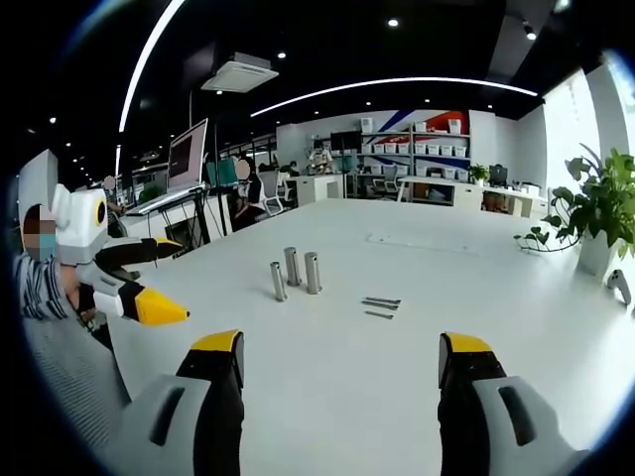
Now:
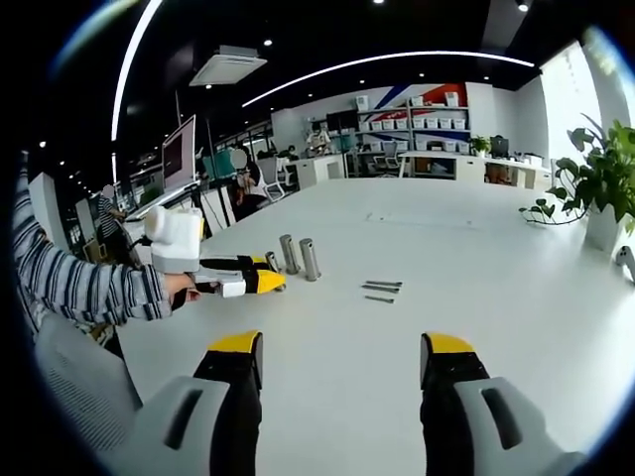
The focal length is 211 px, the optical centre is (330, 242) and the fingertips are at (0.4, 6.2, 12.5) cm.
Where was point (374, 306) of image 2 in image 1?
[373, 321]
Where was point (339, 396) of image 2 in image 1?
[340, 403]
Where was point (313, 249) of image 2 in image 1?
[316, 263]
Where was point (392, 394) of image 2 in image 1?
[391, 402]
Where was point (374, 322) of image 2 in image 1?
[374, 336]
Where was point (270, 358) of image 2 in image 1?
[267, 365]
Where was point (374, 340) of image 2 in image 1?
[374, 352]
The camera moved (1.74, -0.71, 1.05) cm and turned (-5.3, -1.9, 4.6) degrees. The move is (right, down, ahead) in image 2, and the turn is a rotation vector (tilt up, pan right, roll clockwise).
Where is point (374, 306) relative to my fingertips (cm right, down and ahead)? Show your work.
Same point in image 1: (373, 321)
Lens distortion: too large to triangulate
Estimated depth ≈ 25.6 cm
Right of the camera ≈ 5.6 cm
Down from the camera ≈ 8.1 cm
From the fingertips = (right, down, depth) - fingertips = (5.6, 8.1, 25.6) - (0.4, 6.2, 12.5) = (5.2, 1.9, 13.1) cm
Between the fingers? no
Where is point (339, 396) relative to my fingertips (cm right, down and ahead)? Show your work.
Same point in image 1: (340, 403)
Lens distortion: too large to triangulate
Estimated depth ≈ 15.3 cm
Right of the camera ≈ 0.9 cm
Down from the camera ≈ 13.8 cm
From the fingertips = (right, down, depth) - fingertips = (0.9, 13.8, 15.3) - (0.4, 6.2, 12.5) = (0.5, 7.6, 2.8) cm
Between the fingers? no
